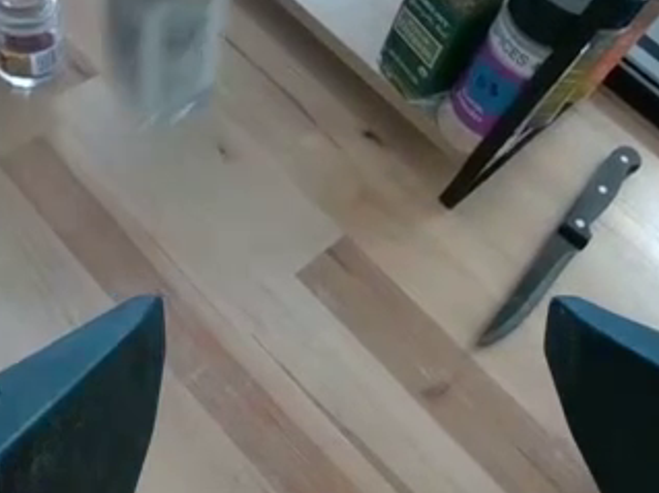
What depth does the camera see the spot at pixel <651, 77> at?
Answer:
Approx. 0.523 meters
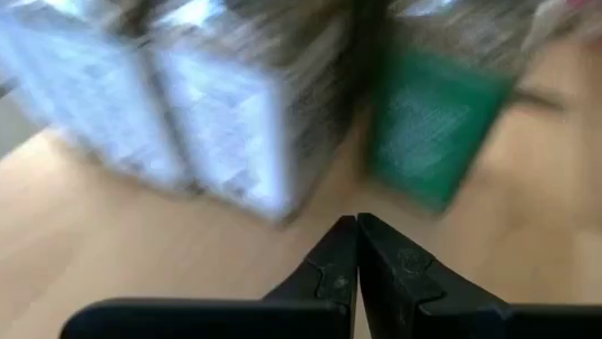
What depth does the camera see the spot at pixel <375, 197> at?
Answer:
Approx. 0.155 meters
